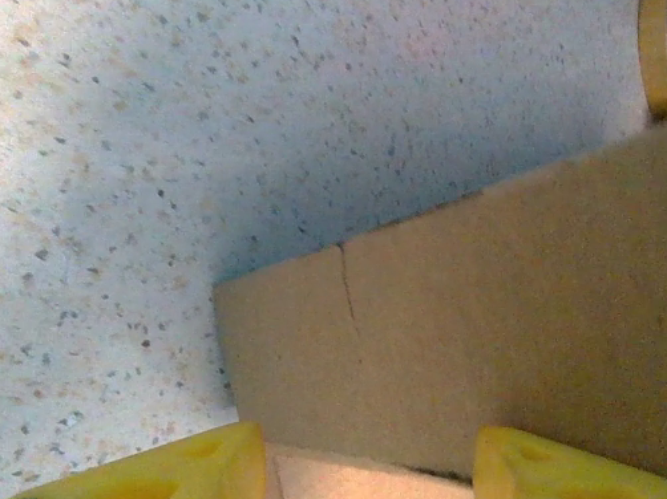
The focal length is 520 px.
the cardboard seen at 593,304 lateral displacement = 0.034 m right
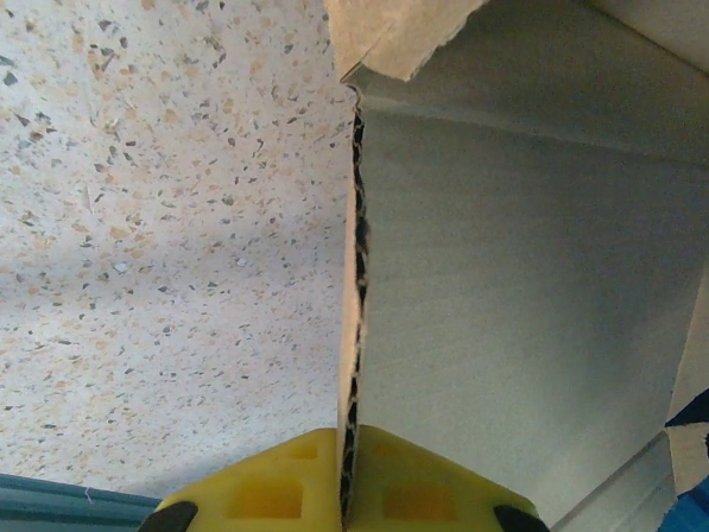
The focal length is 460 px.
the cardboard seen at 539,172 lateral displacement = 0.067 m right
